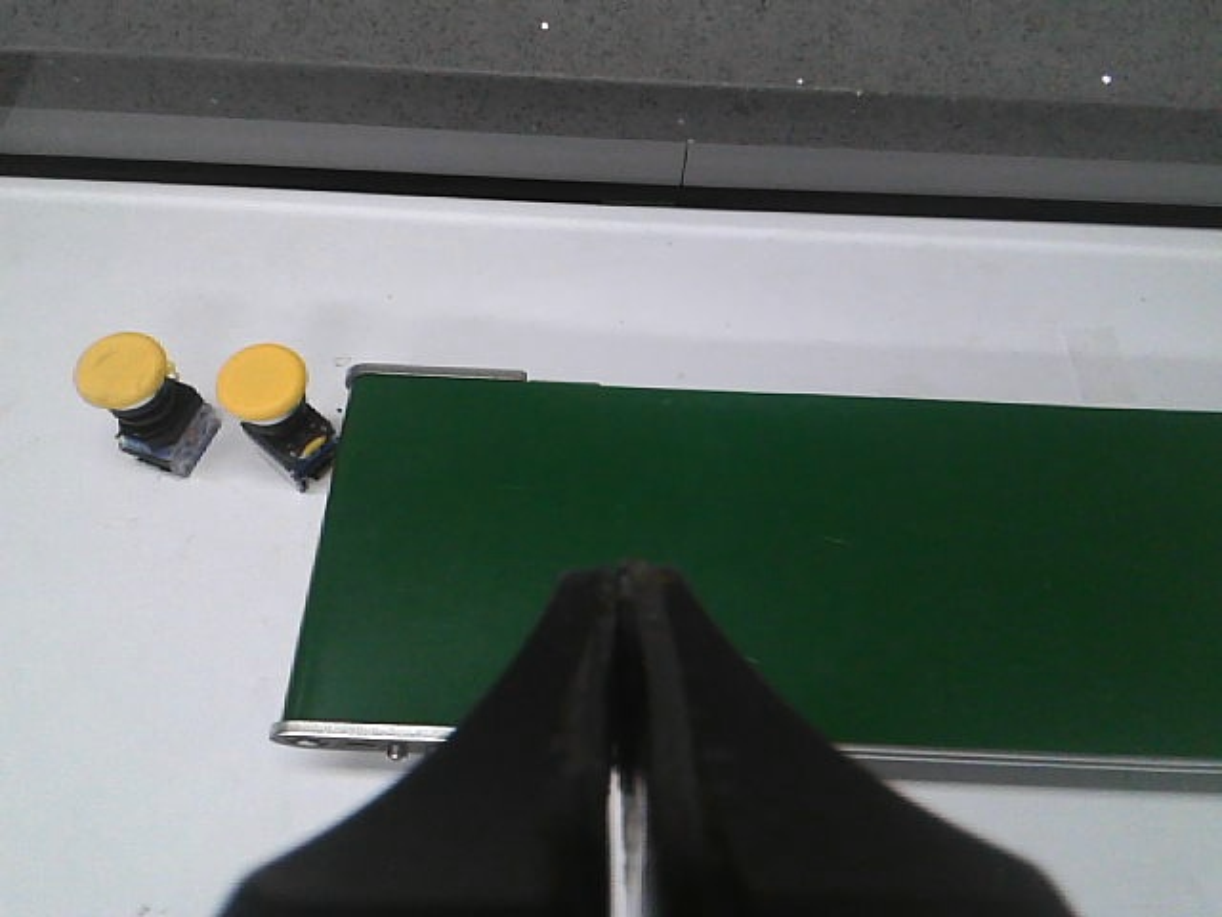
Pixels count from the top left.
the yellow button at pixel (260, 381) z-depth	40.2 centimetres.
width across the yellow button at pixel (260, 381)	3.6 centimetres.
